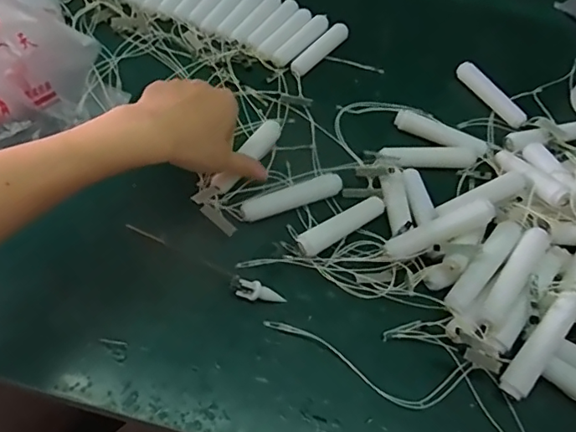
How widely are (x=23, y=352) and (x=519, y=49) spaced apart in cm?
58.7

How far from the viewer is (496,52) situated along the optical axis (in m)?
0.605

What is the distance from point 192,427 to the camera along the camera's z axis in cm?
34.1

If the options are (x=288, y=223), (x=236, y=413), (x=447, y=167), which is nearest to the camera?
(x=236, y=413)

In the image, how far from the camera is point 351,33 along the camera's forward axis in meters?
0.580

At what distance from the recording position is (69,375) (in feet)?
1.141

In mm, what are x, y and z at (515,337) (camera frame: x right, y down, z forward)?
(165, 89, 389)

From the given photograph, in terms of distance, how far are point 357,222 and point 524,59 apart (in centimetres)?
32.1

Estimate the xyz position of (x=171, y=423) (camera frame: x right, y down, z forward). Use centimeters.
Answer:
(-7.7, 13.6, 34.1)

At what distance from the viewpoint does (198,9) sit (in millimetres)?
565

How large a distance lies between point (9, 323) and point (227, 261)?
0.160 m

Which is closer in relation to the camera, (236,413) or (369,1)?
(236,413)

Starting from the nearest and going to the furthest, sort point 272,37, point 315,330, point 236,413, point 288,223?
point 236,413 < point 315,330 < point 288,223 < point 272,37

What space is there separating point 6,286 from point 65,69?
0.671 ft

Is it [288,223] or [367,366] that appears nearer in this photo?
[367,366]

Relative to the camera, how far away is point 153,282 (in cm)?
39.7

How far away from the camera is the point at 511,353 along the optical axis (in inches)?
15.25

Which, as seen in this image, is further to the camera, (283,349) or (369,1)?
(369,1)

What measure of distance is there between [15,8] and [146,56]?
13.2 centimetres

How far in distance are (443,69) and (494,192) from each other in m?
0.192

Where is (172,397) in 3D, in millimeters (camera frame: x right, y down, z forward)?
(-77, 122, 350)

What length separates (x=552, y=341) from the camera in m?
0.379

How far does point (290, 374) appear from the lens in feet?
1.212
